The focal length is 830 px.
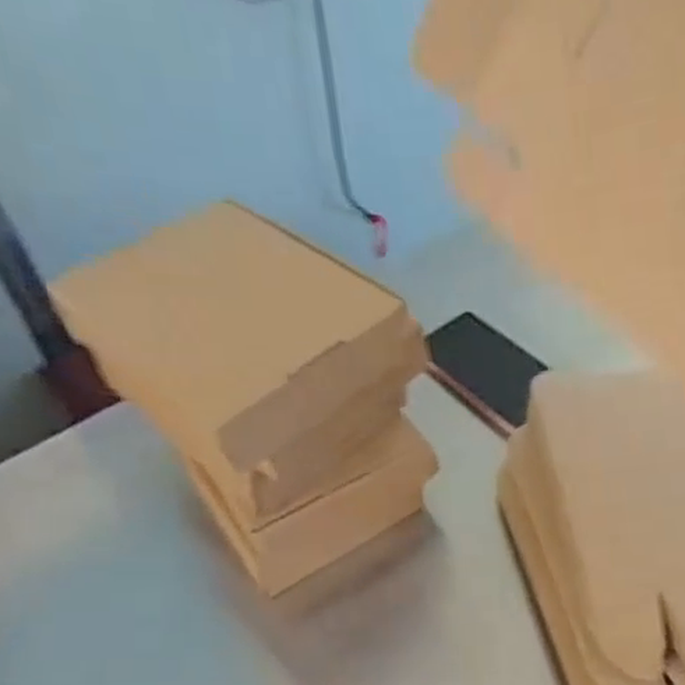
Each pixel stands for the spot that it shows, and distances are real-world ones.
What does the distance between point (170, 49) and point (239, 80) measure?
0.112m

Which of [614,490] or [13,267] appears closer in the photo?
[614,490]

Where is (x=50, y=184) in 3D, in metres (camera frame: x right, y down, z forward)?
(-0.410, -0.219, 1.277)

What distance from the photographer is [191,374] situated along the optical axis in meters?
0.599

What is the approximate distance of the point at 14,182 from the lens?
4.095 ft

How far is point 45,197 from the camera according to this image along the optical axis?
128.5 centimetres

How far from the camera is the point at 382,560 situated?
66.5 cm

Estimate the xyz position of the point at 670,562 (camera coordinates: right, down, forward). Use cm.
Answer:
(19.8, 13.3, 47.0)

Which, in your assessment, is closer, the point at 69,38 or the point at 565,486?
the point at 565,486

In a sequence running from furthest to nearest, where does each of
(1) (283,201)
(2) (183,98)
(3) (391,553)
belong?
(1) (283,201) → (2) (183,98) → (3) (391,553)

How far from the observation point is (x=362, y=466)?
58.2cm

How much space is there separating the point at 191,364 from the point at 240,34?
863 mm

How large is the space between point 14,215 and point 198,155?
0.292 metres

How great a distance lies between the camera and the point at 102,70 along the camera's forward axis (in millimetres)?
1254

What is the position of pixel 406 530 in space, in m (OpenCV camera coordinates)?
(0.053, 0.154, 0.660)

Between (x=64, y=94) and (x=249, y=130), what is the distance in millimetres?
287

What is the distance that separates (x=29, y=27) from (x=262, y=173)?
1.347ft

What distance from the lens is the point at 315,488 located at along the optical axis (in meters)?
0.568

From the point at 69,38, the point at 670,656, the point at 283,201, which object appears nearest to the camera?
the point at 670,656

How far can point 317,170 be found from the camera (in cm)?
147.2

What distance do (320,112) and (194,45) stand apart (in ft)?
0.714

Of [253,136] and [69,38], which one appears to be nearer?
[69,38]

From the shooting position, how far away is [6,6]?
112.6 centimetres
